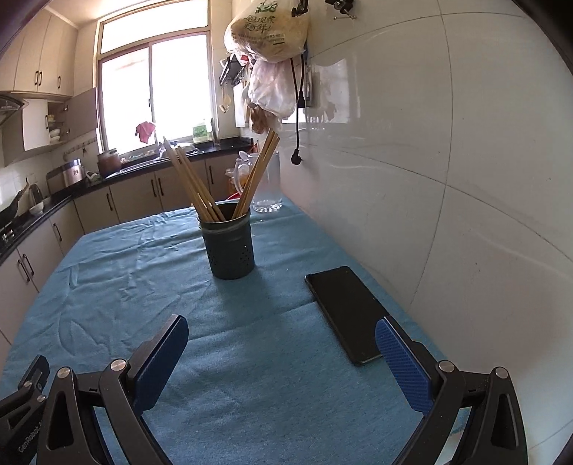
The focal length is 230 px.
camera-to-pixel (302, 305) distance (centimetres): 29.1
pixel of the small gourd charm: no small gourd charm in view
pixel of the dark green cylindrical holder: (229, 241)
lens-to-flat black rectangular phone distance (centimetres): 26.2
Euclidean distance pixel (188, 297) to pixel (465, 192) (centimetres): 44.3
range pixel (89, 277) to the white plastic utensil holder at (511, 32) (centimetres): no white plastic utensil holder in this image
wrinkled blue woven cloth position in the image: (145, 277)
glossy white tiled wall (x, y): (452, 161)
